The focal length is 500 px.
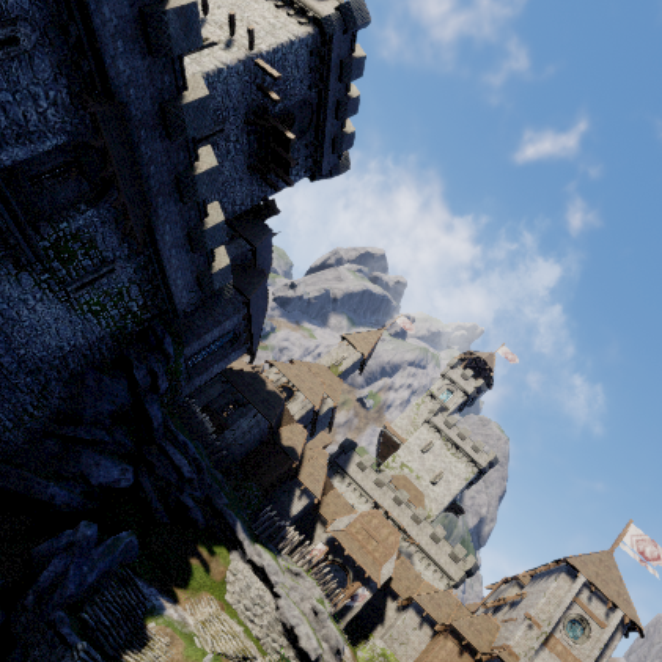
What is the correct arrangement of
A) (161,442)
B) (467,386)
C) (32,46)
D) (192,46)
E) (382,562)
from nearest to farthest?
(32,46) < (192,46) < (161,442) < (382,562) < (467,386)

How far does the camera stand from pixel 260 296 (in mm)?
34476

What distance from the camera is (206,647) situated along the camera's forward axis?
23767mm

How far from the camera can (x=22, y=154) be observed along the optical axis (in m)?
17.3

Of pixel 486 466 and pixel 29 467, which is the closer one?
pixel 29 467

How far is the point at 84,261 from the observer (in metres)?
21.8

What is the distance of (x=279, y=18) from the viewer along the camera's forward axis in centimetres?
3116

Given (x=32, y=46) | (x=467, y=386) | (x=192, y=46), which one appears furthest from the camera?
(x=467, y=386)

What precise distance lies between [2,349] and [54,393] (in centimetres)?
423

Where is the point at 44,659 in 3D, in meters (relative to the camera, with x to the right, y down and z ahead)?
(-10.86, 12.57, 18.35)

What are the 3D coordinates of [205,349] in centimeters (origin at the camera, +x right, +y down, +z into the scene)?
(-796, 144, 3277)

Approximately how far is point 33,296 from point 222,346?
46.9 ft

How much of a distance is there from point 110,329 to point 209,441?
13016mm

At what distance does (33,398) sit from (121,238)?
873 centimetres

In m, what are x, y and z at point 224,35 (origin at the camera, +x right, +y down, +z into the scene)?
(-5.60, -15.52, 29.54)

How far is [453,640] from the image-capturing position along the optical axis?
1354 inches

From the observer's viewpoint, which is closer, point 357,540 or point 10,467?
point 10,467

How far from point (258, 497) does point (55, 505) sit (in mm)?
17113

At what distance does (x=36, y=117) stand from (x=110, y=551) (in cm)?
1830

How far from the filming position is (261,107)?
30913 mm

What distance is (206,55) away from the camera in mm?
28294

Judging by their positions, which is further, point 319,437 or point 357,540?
point 319,437

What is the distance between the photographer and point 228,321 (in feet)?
105
